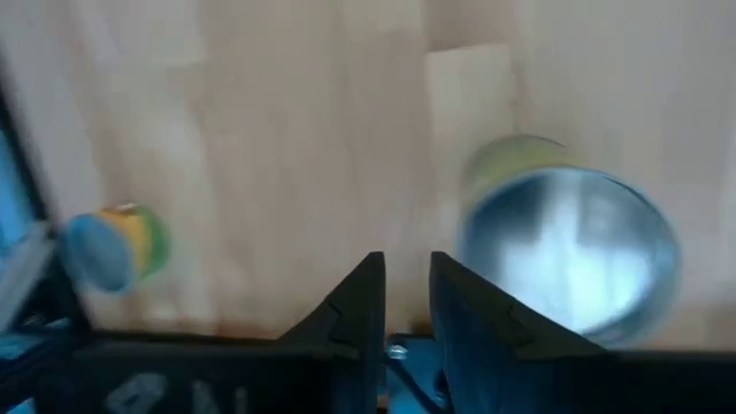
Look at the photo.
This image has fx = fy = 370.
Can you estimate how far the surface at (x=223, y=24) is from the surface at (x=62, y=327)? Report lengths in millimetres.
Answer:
313 mm
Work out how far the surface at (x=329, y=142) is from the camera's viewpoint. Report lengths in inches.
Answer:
9.2 in
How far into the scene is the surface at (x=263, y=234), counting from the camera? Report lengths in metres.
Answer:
0.265 m
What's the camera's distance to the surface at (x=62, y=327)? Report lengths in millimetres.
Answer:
337 mm
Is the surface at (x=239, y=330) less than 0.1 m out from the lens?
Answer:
no
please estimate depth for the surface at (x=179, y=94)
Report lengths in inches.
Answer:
9.9 in
